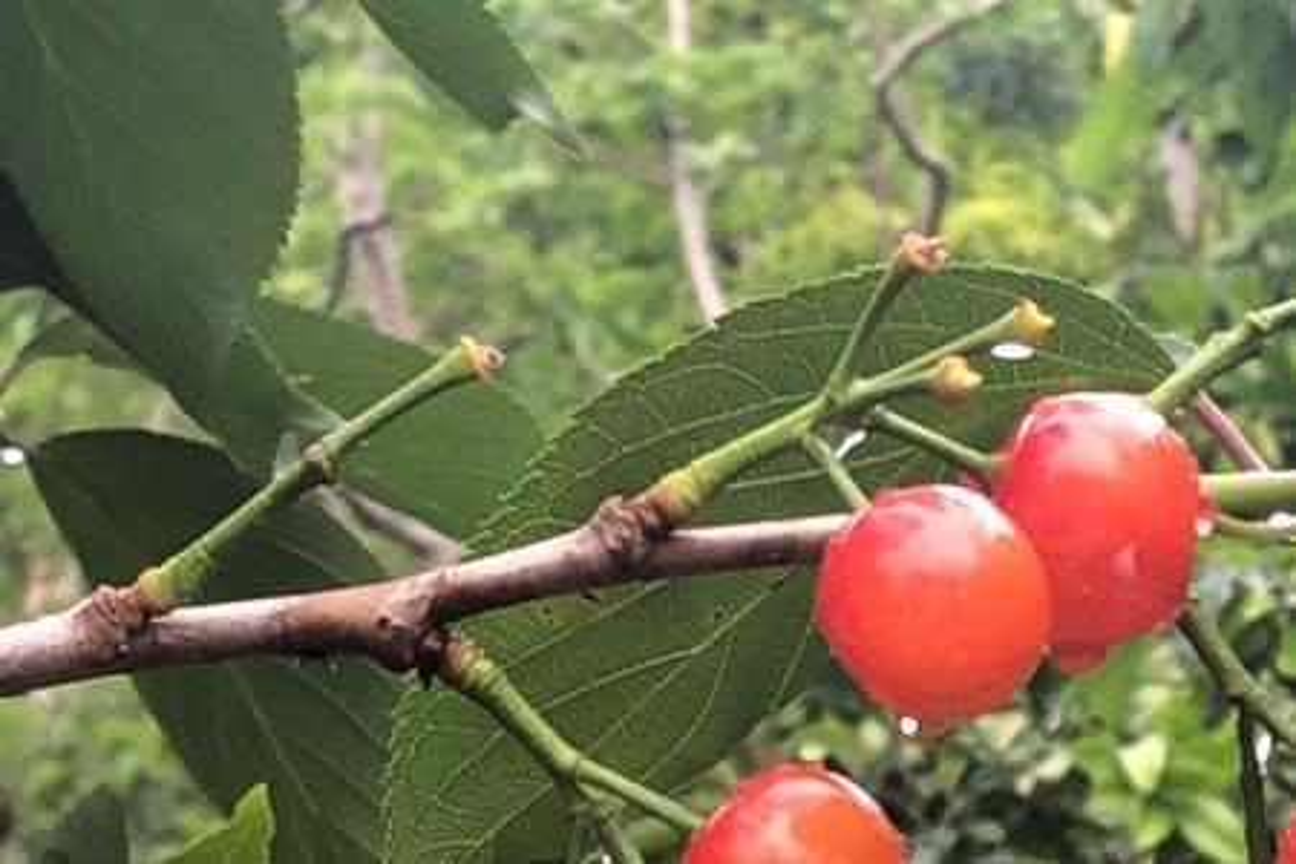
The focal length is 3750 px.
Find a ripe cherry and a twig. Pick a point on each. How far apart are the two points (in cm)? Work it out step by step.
Ripe cherry: pixel (1104, 516), depth ≈ 16.8 cm
Twig: pixel (289, 488), depth ≈ 17.8 cm
Difference across the image ≈ 3.7 cm
Depth difference = 17.8 - 16.8 = 1.0 cm
Total distance = sqrt(difference across the image^2 + depth difference^2) = sqrt(3.7^2 + 1.0^2) = 3.8 cm
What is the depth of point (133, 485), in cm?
24.5
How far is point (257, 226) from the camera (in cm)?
23.2
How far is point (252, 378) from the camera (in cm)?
24.2
